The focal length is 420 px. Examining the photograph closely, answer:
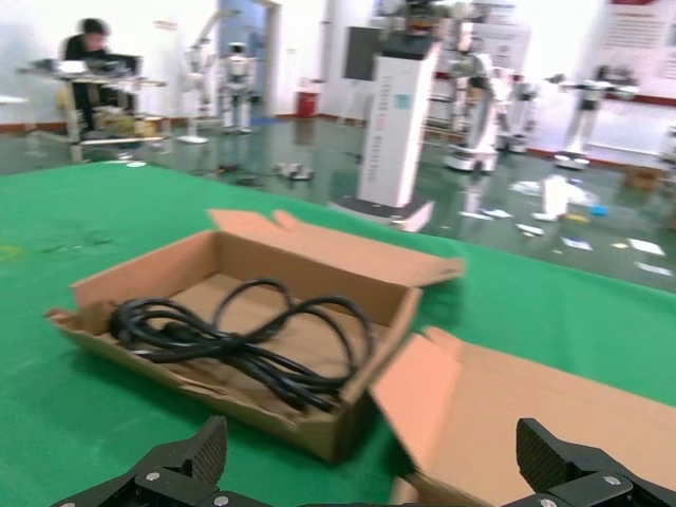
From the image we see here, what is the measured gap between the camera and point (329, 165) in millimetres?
4860

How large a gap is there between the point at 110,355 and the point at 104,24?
4.491 m

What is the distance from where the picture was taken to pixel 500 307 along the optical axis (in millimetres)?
499

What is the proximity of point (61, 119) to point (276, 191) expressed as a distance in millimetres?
2656

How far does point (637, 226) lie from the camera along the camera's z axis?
3923 millimetres

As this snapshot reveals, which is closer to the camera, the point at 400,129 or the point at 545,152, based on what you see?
the point at 400,129

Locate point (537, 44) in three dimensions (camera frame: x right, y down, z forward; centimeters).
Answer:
(292.6, -314.0, 608.9)

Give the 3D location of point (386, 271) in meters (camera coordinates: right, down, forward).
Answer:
(0.052, 0.018, 0.476)

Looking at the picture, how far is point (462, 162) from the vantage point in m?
5.155

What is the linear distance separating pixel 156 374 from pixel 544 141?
7169 millimetres

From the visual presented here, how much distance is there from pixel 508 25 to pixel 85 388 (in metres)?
7.342

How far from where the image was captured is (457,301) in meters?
0.501

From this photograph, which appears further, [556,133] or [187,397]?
[556,133]

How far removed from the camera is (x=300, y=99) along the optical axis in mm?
6887

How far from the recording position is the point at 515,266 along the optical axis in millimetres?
619

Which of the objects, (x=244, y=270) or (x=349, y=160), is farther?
(x=349, y=160)

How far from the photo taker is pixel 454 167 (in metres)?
5.201

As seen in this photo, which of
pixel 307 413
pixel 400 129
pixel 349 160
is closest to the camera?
pixel 307 413

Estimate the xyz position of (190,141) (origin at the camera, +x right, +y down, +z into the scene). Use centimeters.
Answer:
(-189.7, -145.8, 522.8)

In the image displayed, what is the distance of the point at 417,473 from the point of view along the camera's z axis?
0.214m

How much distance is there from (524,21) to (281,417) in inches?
288.56

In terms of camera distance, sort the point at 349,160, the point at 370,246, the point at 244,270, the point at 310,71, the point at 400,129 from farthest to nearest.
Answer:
the point at 310,71
the point at 349,160
the point at 400,129
the point at 370,246
the point at 244,270

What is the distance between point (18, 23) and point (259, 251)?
193.86 inches
